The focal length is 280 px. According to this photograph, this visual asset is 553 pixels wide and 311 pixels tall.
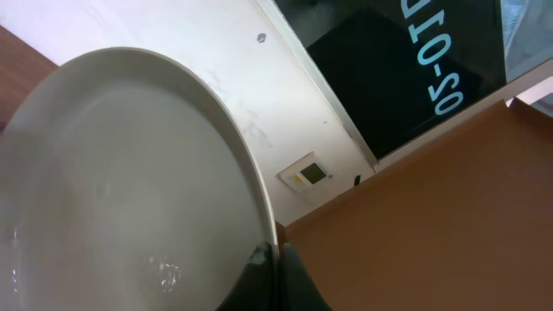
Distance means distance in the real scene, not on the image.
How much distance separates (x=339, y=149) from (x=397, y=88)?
0.737 ft

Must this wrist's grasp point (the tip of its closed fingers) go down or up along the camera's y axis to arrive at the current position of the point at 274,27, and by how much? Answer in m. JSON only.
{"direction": "up", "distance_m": 0.293}

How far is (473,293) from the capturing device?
629mm

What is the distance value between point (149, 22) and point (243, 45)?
18.0cm

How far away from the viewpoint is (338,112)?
2.420ft

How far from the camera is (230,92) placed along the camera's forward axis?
63.7 cm

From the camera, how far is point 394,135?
829 millimetres

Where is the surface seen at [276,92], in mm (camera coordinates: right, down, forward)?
(7, -147, 661)

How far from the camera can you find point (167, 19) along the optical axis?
0.52m

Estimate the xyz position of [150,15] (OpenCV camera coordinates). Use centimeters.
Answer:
(-22.6, -25.4, 51.0)

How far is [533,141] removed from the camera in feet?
2.37

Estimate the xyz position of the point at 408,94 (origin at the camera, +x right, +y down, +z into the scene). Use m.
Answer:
(0.358, -0.160, 0.744)

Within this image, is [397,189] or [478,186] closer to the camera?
[478,186]

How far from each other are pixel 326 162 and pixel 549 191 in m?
0.53

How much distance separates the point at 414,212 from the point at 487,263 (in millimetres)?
199

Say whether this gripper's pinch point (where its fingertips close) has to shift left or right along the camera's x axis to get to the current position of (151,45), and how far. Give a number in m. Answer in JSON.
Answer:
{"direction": "left", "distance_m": 0.238}

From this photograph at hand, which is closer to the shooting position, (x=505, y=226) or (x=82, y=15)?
(x=82, y=15)

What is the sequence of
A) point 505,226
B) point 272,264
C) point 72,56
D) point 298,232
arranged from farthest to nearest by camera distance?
point 298,232, point 505,226, point 72,56, point 272,264

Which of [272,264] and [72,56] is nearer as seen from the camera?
[272,264]

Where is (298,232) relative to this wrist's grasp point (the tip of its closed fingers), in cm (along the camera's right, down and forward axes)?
(8.4, 23.3, 86.4)

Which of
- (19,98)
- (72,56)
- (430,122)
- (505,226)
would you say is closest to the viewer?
(19,98)

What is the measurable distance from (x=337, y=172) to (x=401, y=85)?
0.31m

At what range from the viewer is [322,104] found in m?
0.71

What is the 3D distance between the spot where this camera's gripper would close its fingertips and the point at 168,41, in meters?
0.56

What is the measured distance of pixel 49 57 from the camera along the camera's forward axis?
1.703ft

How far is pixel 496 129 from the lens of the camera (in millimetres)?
787

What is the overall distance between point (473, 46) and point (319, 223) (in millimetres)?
654
